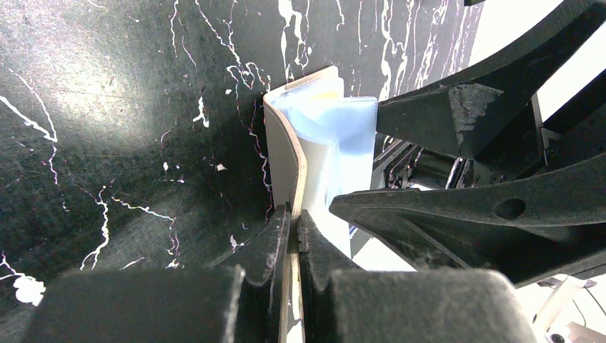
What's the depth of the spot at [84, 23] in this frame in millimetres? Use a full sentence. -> Looking through the camera, the spot at [84, 23] is about 106mm away.
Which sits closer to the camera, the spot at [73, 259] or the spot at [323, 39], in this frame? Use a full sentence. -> When the spot at [73, 259] and the spot at [323, 39] are compared by distance to the camera, the closer is the spot at [73, 259].
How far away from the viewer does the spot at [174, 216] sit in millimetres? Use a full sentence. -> The spot at [174, 216] sits 163mm from the camera.
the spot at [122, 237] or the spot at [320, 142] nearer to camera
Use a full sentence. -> Comparing how far the spot at [122, 237] and the spot at [320, 142] are from the camera, the nearer is the spot at [122, 237].
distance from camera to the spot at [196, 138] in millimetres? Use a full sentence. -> From where the picture was taken, the spot at [196, 138] is about 158mm away.
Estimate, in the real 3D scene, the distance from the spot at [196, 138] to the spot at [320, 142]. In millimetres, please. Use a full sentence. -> The distance of the spot at [196, 138] from the spot at [320, 142] is about 64mm.
